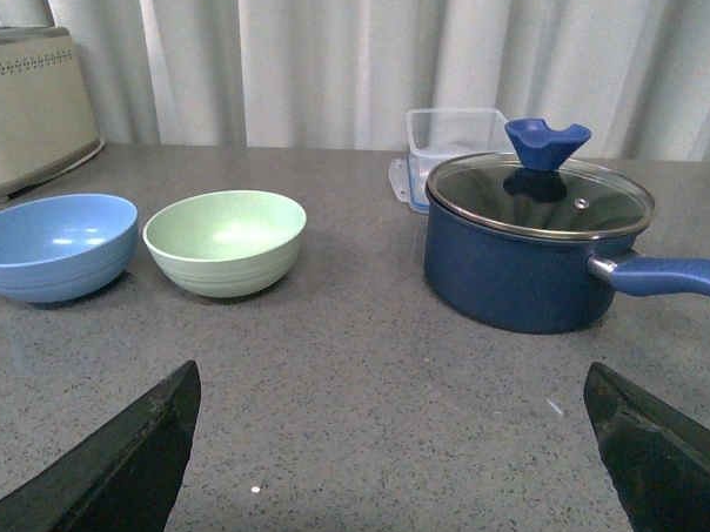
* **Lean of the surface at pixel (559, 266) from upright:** 3°
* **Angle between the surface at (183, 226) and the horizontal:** 67°
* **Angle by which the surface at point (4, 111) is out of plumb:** 1°
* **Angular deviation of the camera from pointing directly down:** 59°
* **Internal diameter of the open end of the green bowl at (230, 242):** 0.13 m
